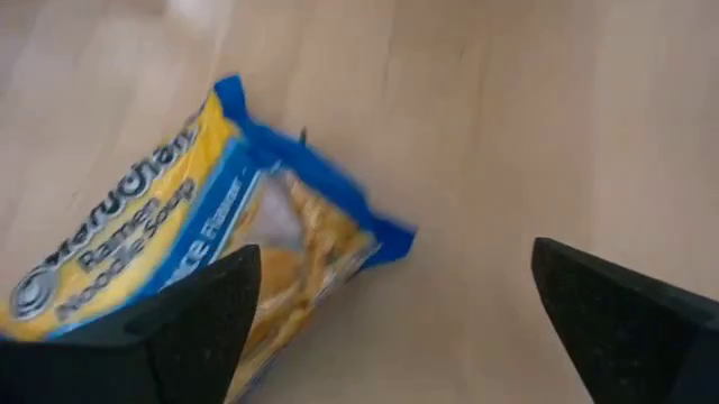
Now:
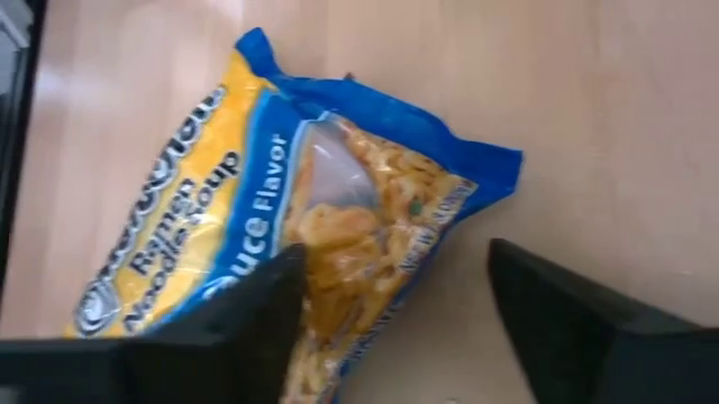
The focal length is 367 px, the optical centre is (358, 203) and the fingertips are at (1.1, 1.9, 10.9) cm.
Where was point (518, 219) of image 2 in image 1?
[405, 281]
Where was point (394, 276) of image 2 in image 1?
[306, 310]
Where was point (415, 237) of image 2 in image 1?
[327, 280]
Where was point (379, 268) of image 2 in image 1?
[296, 301]
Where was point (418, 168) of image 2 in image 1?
[340, 225]
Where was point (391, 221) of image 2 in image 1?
[311, 265]
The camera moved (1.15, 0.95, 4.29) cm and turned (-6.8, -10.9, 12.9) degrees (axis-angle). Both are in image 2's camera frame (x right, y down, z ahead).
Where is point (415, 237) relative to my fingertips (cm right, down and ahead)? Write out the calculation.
Match in image 1: (327, 280)
Lens distortion: too large to triangulate
Depth by eye ≈ 9.3 cm
Right of the camera = (x − centre x) × depth / focal length = (415 − 358) × 9.3 / 367 = 1.4 cm
Down from the camera = (y − centre y) × depth / focal length = (237 − 203) × 9.3 / 367 = 0.9 cm
Offset = (right, down, depth) − fingertips = (1.4, 0.9, 9.3) − (1.1, 1.9, 10.9) = (0.3, -1.0, -1.6) cm
Is that point where the fingertips would close? maybe
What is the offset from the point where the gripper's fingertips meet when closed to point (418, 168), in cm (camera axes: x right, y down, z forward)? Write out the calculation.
Match in image 1: (340, 225)
Lens distortion: small
Corrected for the turn = (340, 225) rotated by (6.8, 10.9, -12.9) degrees = (410, 177)
Disparity in y = 177 − 168 = 9 px, too small to triangulate
Depth by eye ≈ 9.4 cm
Right of the camera = (x − centre x) × depth / focal length = (418 − 358) × 9.4 / 367 = 1.5 cm
Down from the camera = (y − centre y) × depth / focal length = (168 − 203) × 9.4 / 367 = -0.9 cm
Offset = (right, down, depth) − fingertips = (1.5, -0.9, 9.4) − (1.1, 1.9, 10.9) = (0.4, -2.8, -1.5) cm
Is that point where the fingertips would close? no
